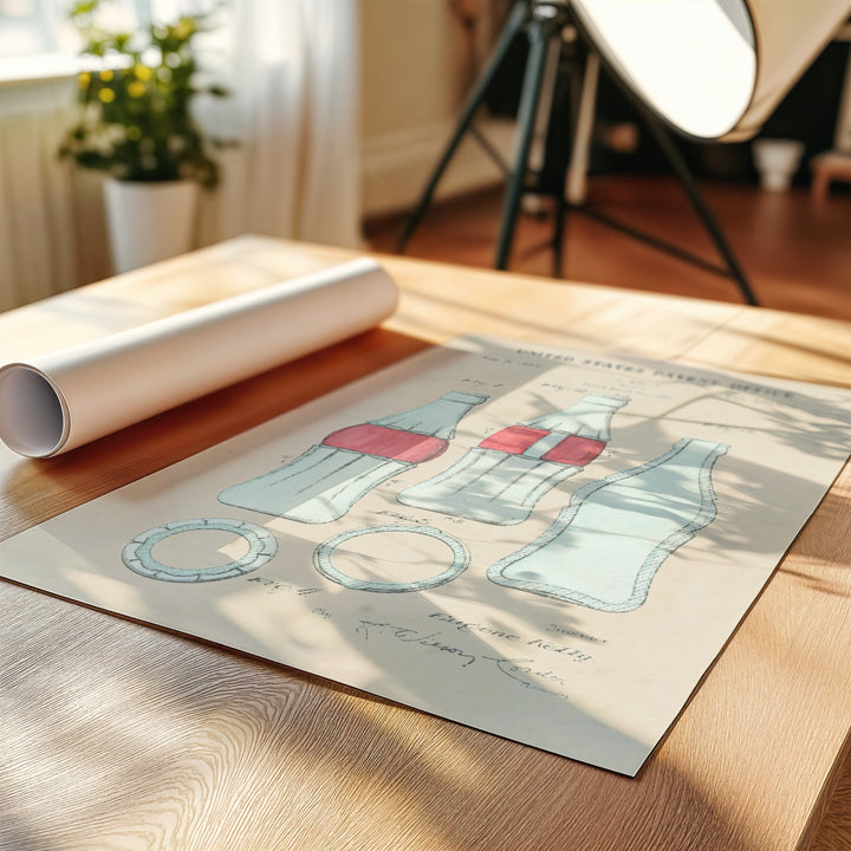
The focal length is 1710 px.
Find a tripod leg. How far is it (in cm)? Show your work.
Position in the image: (525, 129)
Endpoints: (501, 268), (544, 18)
Apparent size = sqrt((544 - 501)**2 + (268 - 18)**2) = 254 px
Real size ~ 65.0 cm
Depth = focal length * real size / apparent size = 1710 * 65.0 / 254 = 437.6 cm
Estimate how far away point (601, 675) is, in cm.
209.9
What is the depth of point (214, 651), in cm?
215.1
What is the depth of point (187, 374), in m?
2.821
